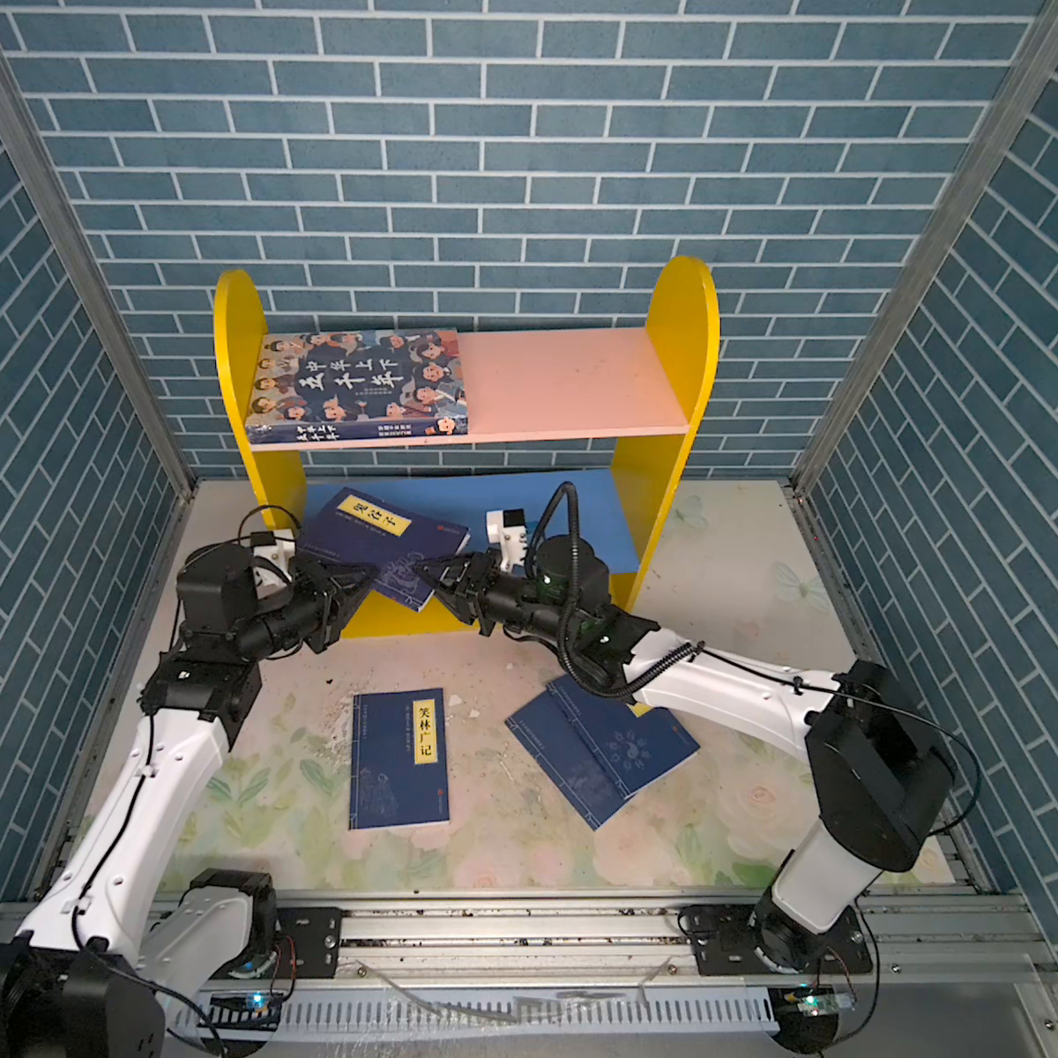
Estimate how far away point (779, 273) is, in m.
0.969
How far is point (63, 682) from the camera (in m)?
0.910
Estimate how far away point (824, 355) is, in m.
1.075
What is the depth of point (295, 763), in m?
0.896
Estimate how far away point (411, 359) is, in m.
0.769
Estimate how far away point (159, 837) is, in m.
0.466
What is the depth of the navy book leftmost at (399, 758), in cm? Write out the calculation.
Endpoints: (399, 688), (399, 828)
Real size ≈ 19.0 cm
Apparent size = 828 - 688 = 140 px
Focal length ≈ 650 px
Depth = focal length · real size / apparent size = 650 · 19.0 / 140 = 88.2 cm
